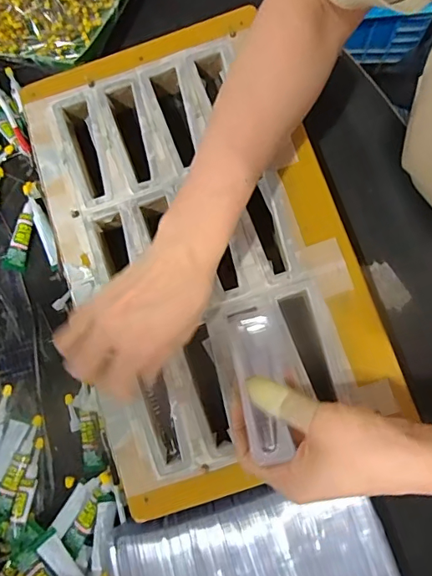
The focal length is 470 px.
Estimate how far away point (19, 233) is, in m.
0.423
